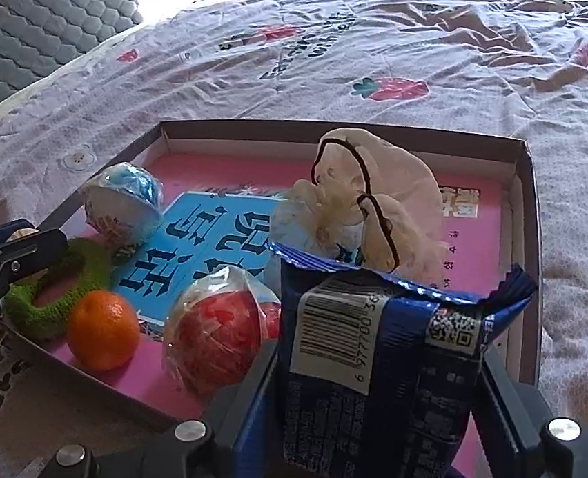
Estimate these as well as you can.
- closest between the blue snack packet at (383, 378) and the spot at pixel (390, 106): blue snack packet at (383, 378)
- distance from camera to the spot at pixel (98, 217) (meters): 0.245
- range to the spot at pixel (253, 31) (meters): 0.595
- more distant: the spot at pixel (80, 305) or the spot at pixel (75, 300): spot at pixel (75, 300)
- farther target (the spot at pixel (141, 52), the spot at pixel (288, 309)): spot at pixel (141, 52)
